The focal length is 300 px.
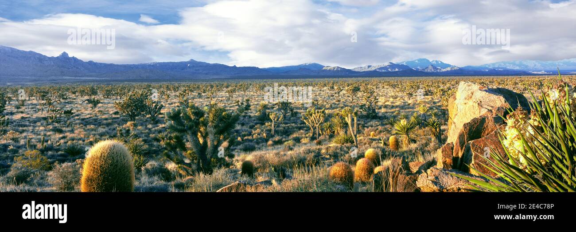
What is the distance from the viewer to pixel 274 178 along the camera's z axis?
7078mm

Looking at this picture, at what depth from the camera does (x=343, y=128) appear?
17.2 meters

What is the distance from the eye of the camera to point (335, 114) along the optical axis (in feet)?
58.9

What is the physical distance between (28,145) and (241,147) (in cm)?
969

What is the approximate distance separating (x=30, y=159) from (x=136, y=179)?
5.02m

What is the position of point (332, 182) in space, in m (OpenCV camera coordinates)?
(0.81, 1.20, 5.31)

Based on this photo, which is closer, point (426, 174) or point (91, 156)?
point (426, 174)

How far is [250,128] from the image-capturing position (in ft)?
66.0

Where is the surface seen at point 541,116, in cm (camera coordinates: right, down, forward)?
(229, 1, 267)

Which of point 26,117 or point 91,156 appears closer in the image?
point 91,156

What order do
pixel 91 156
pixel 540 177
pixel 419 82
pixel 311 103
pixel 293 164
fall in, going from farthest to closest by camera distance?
pixel 419 82, pixel 311 103, pixel 293 164, pixel 91 156, pixel 540 177

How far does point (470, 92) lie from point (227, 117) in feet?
22.7

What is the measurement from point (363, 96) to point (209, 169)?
27.1 meters

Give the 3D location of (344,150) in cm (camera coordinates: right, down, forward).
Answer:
(254, 154, 1319)

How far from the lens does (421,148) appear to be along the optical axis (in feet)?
37.4

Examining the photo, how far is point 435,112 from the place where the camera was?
1878cm

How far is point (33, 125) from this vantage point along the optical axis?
19.0 metres

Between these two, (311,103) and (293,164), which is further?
(311,103)

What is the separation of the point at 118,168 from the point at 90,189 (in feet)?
1.69

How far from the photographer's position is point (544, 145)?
242cm

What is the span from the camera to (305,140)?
16.5 metres

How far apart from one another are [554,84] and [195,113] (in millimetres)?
8877
